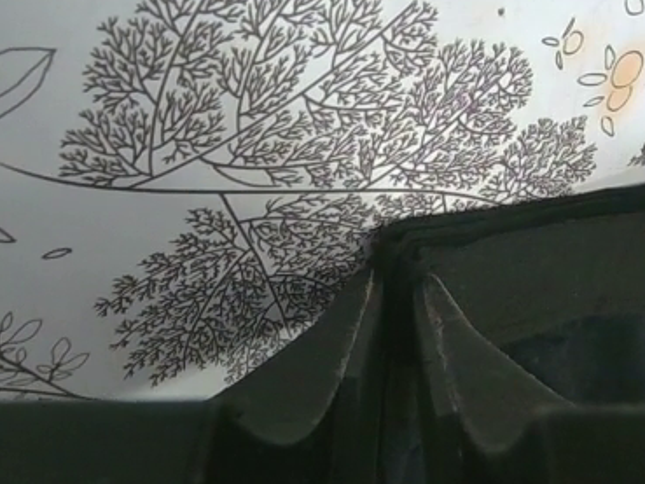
What depth does the camera see the spot at pixel [152, 184] at?
about 109 millimetres
What depth would a depth sensor at the camera report for the spot at pixel [35, 145]?
about 96 millimetres
Estimate how far from the lens the spot at pixel [254, 177] is.
about 118 millimetres
